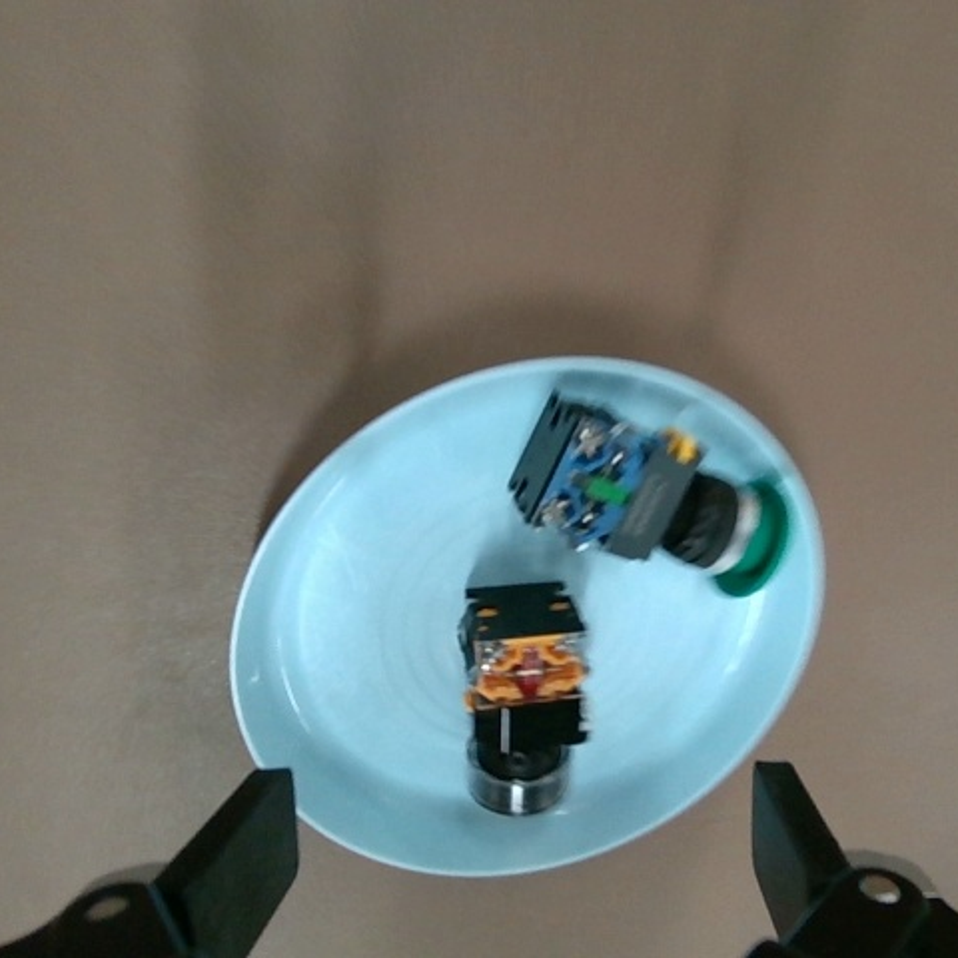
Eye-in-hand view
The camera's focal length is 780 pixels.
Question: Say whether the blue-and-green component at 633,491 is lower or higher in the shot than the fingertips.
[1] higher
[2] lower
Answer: [1] higher

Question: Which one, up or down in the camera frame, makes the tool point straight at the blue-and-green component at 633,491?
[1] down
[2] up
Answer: [2] up

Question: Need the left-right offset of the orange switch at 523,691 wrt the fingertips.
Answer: left: 0.005 m

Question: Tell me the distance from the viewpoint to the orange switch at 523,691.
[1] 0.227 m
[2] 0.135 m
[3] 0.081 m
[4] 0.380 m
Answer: [1] 0.227 m

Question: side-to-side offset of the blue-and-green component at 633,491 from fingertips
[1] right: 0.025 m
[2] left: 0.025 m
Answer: [1] right: 0.025 m

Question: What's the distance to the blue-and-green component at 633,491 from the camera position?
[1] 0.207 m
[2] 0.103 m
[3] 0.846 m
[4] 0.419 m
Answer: [1] 0.207 m

